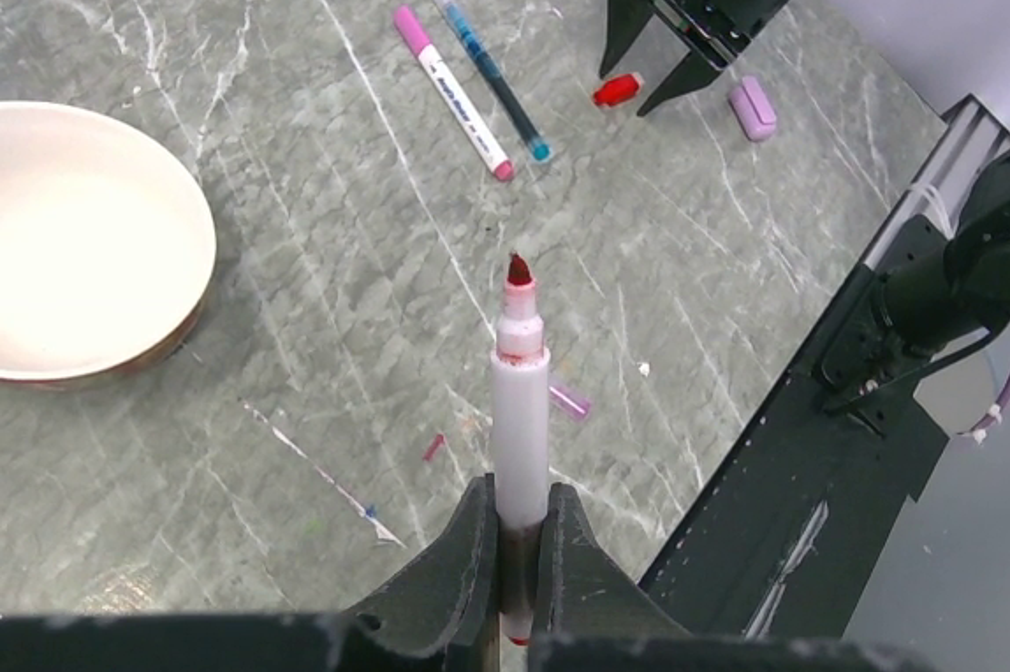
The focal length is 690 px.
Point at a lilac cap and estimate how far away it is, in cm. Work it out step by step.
Position in the image: (748, 99)
Edge pixels: (741, 85), (768, 138)
Size in pixels = sqrt((768 - 741)**2 + (138 - 85)**2) = 59 px
True size ~ 4.3 cm
Distance = focal length * true size / size in pixels = 690 * 4.3 / 59 = 50.3 cm
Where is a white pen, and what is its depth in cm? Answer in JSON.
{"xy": [521, 359], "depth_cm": 10.1}
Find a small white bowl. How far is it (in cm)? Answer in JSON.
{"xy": [108, 227], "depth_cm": 30.0}
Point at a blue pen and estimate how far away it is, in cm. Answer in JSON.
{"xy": [505, 95], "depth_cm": 42.7}
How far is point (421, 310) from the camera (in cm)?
37.0
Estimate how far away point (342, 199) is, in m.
0.37
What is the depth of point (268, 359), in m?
0.33
